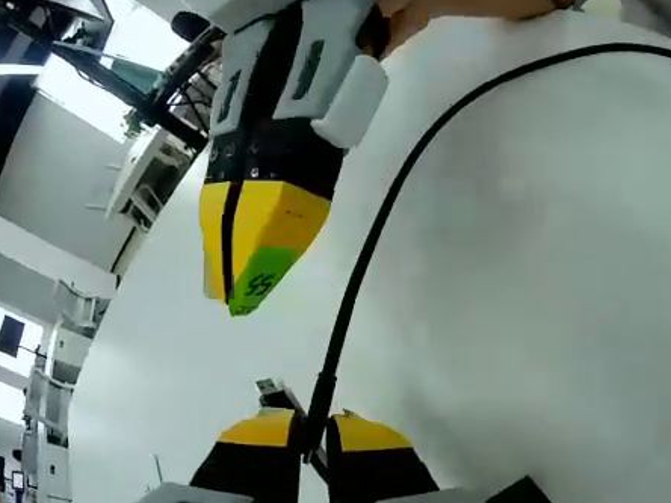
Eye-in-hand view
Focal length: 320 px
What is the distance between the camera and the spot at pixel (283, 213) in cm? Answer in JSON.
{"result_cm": 9.7}
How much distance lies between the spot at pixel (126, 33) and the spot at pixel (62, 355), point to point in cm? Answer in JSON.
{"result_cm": 395.4}
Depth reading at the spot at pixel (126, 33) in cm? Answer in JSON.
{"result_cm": 279.1}
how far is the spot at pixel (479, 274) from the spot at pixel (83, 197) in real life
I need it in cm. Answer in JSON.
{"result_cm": 512.0}
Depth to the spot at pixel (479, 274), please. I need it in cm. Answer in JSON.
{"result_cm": 13.8}
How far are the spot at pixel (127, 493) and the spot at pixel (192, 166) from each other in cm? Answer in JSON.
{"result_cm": 53.4}
